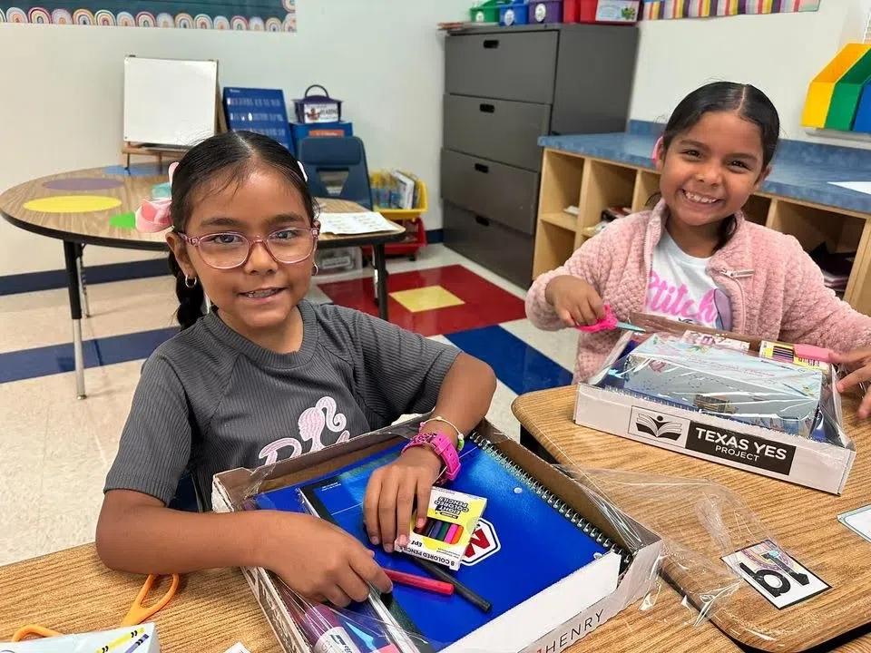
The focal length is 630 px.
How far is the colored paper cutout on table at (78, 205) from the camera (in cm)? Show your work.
Opposite edges: (24, 206), (121, 202)
True size parallel to the image plane ~ 31.8 cm
Apparent size = sqrt((121 - 24)**2 + (206 - 202)**2) = 97 px
Depth = focal length * true size / apparent size = 630 * 31.8 / 97 = 206.5 cm
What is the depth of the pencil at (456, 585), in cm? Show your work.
Opposite edges: (413, 556), (490, 611)
True size parallel to the image plane ~ 8.1 cm
Apparent size = sqrt((490 - 413)**2 + (611 - 556)**2) = 95 px
Depth = focal length * true size / apparent size = 630 * 8.1 / 95 = 53.7 cm
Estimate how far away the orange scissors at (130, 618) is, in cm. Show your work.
Opposite edges: (12, 641), (178, 575)
True size parallel to the image plane ~ 16.4 cm
Apparent size = sqrt((178 - 12)**2 + (641 - 575)**2) = 179 px
Depth = focal length * true size / apparent size = 630 * 16.4 / 179 = 57.7 cm
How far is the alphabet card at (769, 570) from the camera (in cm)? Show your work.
Opposite edges: (721, 559), (829, 587)
True size parallel to the image plane ~ 11.2 cm
Apparent size = sqrt((829 - 721)**2 + (587 - 559)**2) = 112 px
Depth = focal length * true size / apparent size = 630 * 11.2 / 112 = 63.0 cm
